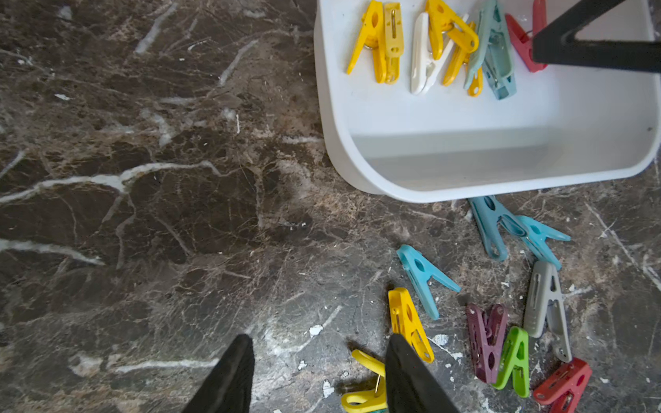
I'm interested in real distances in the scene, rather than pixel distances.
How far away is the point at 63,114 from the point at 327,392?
0.782 ft

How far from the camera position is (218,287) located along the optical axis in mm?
171

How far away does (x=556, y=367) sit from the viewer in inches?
9.62

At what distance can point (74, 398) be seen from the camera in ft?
0.48

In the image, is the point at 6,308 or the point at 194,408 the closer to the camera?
the point at 194,408

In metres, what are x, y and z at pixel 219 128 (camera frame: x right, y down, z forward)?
(-0.075, -0.049, 0.175)

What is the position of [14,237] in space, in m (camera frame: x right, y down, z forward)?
(-0.181, 0.017, 0.142)

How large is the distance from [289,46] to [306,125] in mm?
55

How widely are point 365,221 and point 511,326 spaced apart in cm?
15.5

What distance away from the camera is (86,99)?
6.06 inches

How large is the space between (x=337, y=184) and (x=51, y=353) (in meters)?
0.20

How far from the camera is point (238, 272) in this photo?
0.572 ft

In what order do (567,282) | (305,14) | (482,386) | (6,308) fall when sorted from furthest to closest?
(567,282), (482,386), (305,14), (6,308)

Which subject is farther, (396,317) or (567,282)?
(567,282)

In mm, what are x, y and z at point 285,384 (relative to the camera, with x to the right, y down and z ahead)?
(-31, 112, 180)

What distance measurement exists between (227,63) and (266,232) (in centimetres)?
11.3

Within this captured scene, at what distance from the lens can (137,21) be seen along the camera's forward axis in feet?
0.54

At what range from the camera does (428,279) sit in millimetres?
204

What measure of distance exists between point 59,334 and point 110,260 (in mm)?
46

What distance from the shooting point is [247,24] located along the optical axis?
0.599ft

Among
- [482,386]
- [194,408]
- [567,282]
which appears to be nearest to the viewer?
[194,408]

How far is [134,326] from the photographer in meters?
0.16

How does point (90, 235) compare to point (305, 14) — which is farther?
point (305, 14)
